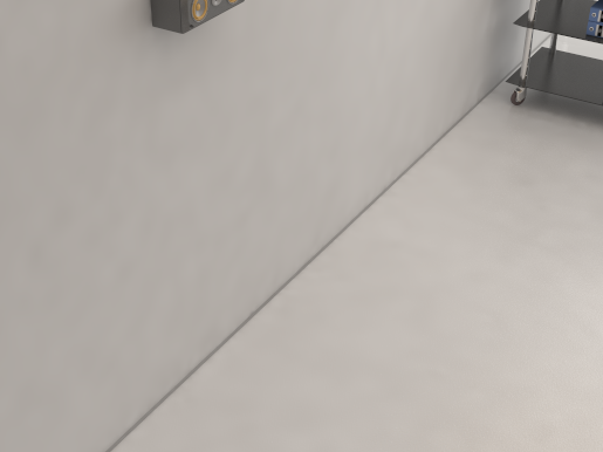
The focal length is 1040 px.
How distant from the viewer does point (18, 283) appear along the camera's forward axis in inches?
108

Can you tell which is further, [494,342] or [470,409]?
[494,342]

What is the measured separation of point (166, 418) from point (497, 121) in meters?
2.70

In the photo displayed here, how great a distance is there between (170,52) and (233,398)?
1.23 m

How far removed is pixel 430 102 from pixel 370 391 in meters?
1.85

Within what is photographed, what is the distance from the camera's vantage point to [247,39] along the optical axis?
3.40 metres

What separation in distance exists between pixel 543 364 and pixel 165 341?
1367mm

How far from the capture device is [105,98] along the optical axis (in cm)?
285

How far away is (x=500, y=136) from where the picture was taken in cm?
527

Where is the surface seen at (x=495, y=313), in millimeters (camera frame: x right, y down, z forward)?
(755, 339, 4001)

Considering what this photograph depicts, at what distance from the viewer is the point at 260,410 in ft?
11.6

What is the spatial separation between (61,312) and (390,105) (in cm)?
210

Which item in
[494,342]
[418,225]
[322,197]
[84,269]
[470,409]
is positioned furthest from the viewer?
[418,225]

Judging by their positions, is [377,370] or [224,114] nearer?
[224,114]

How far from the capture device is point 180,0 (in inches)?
112

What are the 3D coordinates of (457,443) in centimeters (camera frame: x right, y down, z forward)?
(52, 72, 339)

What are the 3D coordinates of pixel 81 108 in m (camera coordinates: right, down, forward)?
(-0.58, -0.31, 2.78)

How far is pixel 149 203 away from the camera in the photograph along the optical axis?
10.4 ft

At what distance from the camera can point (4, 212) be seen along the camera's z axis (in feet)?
8.62

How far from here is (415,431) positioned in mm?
3438

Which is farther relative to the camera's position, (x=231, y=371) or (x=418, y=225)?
(x=418, y=225)

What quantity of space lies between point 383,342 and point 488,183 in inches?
52.4

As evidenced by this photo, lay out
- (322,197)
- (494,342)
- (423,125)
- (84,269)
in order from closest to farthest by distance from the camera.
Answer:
(84,269), (494,342), (322,197), (423,125)
